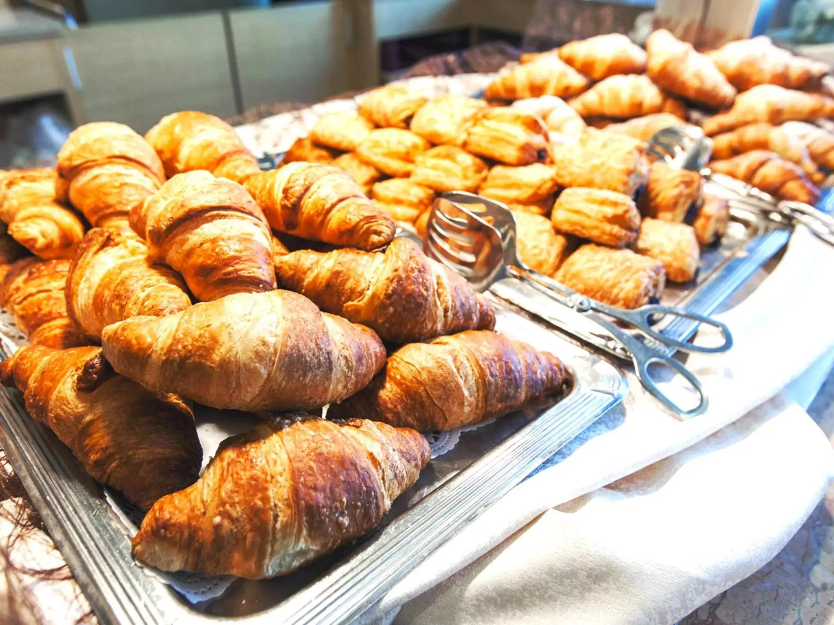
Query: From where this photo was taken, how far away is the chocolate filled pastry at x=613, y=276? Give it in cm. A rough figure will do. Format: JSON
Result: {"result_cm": 45}
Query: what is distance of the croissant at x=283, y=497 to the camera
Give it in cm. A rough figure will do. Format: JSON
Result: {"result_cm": 27}
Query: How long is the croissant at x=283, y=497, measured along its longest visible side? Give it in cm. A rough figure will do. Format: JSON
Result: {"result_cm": 12}
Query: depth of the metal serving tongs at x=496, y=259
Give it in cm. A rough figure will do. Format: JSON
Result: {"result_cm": 46}
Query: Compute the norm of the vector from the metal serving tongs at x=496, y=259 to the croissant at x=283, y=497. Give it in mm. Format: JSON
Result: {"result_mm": 236}
